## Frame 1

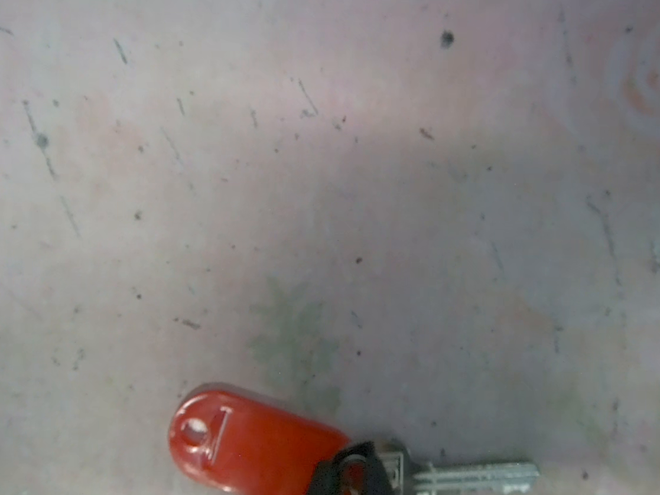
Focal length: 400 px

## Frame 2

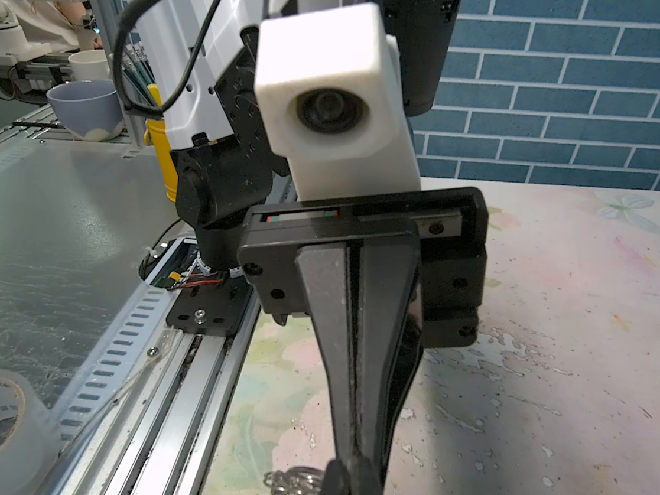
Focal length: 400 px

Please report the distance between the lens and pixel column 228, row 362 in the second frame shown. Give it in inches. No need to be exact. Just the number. 15
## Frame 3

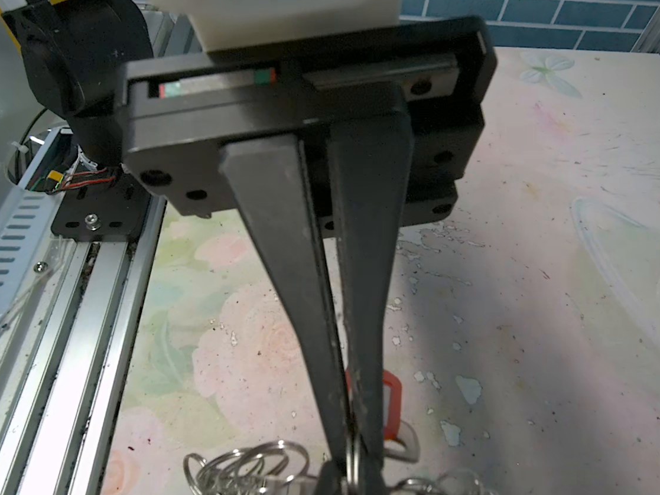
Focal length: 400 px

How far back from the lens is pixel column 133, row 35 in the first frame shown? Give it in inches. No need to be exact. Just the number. 4
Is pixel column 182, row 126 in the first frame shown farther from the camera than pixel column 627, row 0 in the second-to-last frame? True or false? false
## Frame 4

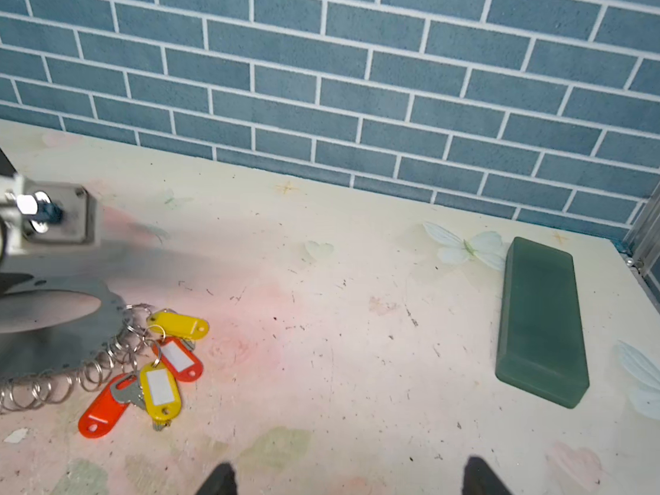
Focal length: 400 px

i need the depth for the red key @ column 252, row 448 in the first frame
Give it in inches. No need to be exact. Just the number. 4
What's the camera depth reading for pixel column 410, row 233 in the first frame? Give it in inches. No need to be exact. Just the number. 4
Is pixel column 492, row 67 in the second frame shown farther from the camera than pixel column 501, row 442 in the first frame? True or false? true
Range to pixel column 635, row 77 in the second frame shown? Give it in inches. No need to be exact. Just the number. 23
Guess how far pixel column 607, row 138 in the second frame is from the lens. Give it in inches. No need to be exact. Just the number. 25
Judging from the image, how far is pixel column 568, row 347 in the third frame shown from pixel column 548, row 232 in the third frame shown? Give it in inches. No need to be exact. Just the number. 5
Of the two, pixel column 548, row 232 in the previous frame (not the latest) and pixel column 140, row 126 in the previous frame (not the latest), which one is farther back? pixel column 548, row 232 in the previous frame (not the latest)
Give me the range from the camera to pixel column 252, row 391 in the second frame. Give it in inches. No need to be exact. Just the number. 14
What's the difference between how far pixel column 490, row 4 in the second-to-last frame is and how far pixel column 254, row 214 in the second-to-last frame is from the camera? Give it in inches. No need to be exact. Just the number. 21
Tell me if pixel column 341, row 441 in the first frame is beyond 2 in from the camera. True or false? true
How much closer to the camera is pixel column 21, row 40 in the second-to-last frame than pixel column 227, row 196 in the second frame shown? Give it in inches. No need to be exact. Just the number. 4
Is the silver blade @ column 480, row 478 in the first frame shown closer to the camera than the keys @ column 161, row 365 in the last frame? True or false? true
